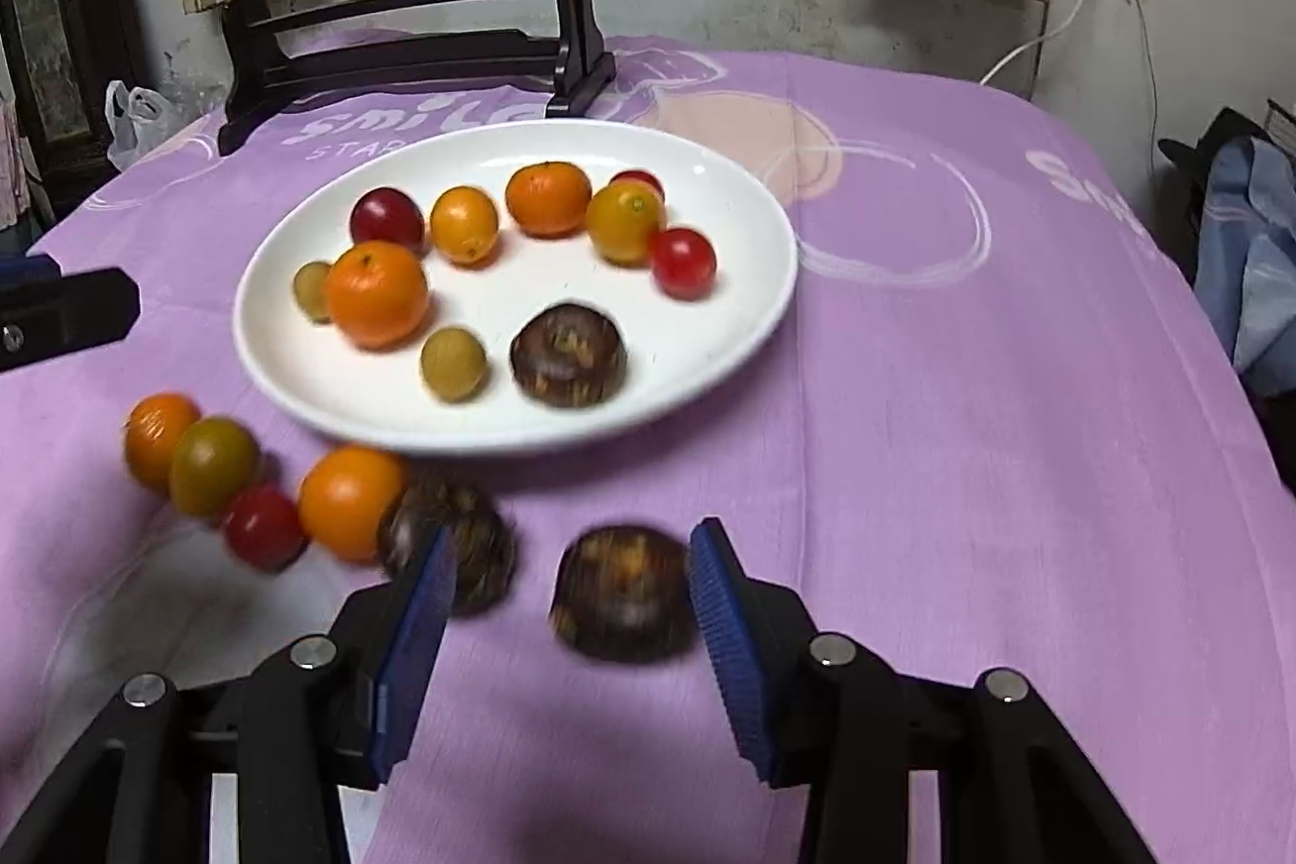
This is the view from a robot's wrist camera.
Were the photo reflected across its horizontal midline, where would the dark red tomato seen at (383, 214) end up, left or right?
Answer:
left
Which side of the small red tomato seen at (681, 254) needs a block so the orange seen at (378, 299) can't slide sideways into it, left or right, from the camera's view?
Answer:
left
If you counted objects on each side of the photo's vertical midline, which side's count, right or left, would include the orange seen at (378, 299)?
Answer:
left
Does moving the small red tomato seen at (681, 254) rightward, as the camera sees it, eat into the gap between it and the dark red tomato seen at (383, 214)?
Answer:
no
